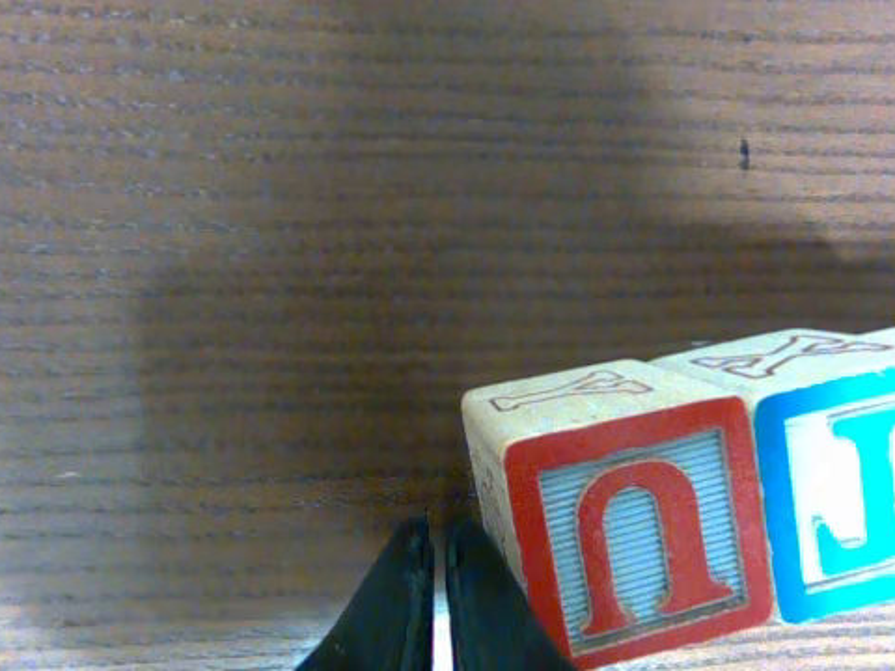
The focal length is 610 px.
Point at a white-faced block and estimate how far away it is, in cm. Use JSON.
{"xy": [858, 401], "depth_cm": 7.4}
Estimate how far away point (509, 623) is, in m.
0.062
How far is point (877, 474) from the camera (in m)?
0.075
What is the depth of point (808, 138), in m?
0.099
